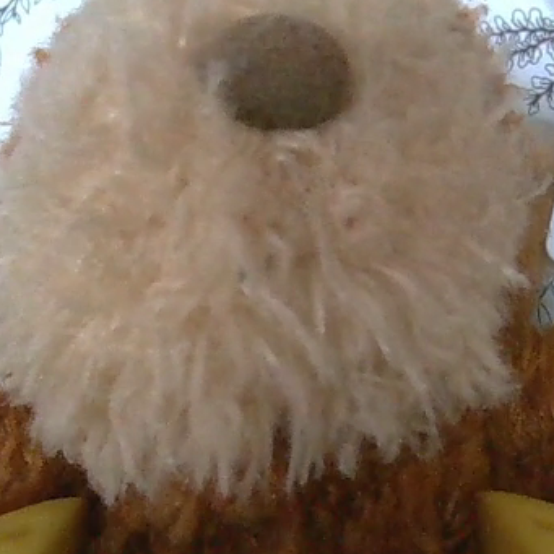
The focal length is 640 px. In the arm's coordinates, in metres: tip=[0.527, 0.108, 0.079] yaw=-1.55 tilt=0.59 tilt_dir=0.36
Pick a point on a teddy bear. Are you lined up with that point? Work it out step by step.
Teddy bear: pixel (257, 268)
Where the gripper would land: (282, 527)
Error right in the image ≈ 0.007 m, ignoring height (the point only appears left of the landing spot because of the viewpoint)
Error up in the image ≈ 0.033 m
Image right, in the arm's axes = (cos(yaw), sin(yaw)) = (cos(-1.55), sin(-1.55)) = (0.021, -1.000)
Image up, in the arm's axes = (-sin(yaw), cos(yaw)) = (1.000, 0.021)
Move = error right · image right + error up · image up = 0.007 · (0.021, -1.000) + 0.033 · (1.000, 0.021) = (0.033, -0.006) m
Target = tip + move = (0.527, 0.108) + (0.033, -0.006) = (0.560, 0.102) m
Length of the move = √(0.033² + (-0.006)²) = 0.034 m
Lined up (within 0.02 m)? 0.034 ≥ 0.02, so no
